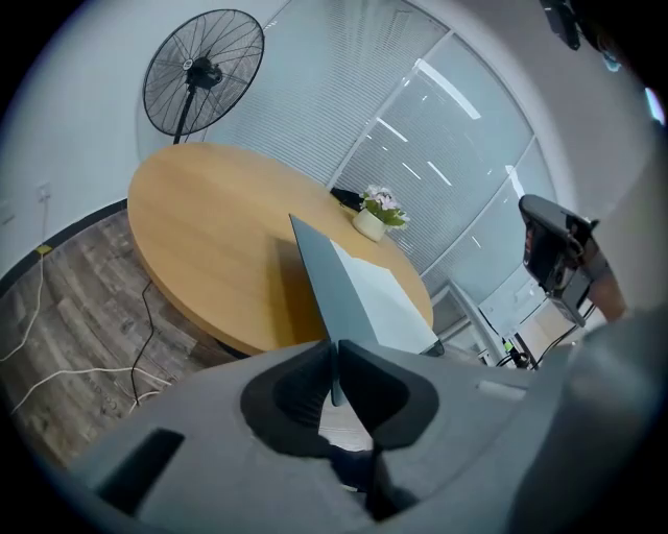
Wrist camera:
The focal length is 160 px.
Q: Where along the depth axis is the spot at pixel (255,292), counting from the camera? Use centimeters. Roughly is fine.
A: About 15cm.
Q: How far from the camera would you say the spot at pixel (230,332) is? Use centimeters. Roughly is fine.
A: The camera is 11cm from the spot at pixel (230,332).
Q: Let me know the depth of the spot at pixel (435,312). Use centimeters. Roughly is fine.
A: Depth: 161cm.
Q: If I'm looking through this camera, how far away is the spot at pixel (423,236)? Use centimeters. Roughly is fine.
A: About 118cm.
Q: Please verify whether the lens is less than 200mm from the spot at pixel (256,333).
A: yes
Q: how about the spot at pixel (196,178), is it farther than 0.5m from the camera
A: no
